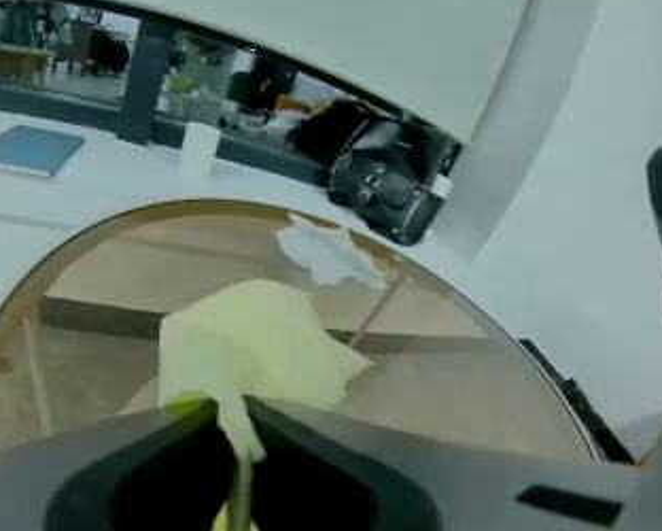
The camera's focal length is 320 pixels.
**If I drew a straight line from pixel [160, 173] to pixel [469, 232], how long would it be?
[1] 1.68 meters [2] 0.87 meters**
2

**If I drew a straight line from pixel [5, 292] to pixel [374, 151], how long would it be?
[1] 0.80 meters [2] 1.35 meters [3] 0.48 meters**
1

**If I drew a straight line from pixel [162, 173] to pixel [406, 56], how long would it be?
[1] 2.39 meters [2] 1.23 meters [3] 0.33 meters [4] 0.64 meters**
4

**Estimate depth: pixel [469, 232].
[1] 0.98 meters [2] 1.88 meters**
1

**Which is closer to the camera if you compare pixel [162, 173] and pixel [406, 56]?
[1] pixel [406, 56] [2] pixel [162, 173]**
2

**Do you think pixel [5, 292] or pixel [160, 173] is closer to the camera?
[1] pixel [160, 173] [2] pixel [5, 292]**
2

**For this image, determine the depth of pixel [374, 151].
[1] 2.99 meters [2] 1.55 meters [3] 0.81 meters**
3

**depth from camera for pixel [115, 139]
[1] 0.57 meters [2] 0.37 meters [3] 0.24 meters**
1

